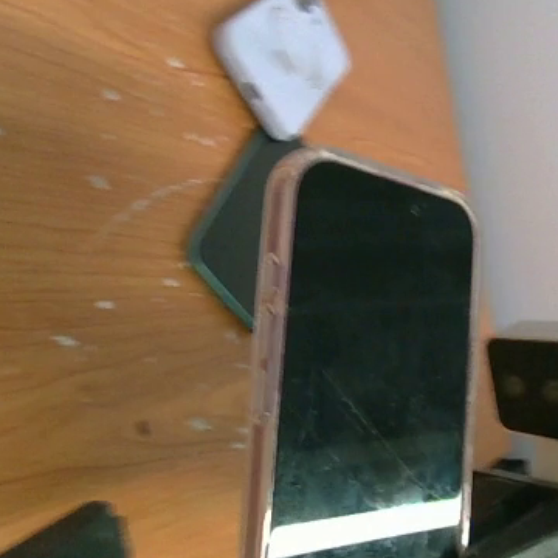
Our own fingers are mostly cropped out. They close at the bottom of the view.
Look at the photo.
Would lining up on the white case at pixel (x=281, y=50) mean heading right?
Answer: no
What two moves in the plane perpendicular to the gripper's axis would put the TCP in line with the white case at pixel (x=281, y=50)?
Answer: left by 6.1 centimeters / up by 6.4 centimeters
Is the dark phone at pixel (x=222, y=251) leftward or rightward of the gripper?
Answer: left
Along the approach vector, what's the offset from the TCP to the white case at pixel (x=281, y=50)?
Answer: 35.4 centimeters
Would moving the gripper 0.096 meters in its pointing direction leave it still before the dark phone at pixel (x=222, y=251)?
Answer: yes
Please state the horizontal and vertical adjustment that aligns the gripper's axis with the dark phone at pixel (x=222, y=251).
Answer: left by 8.1 centimeters / down by 3.3 centimeters
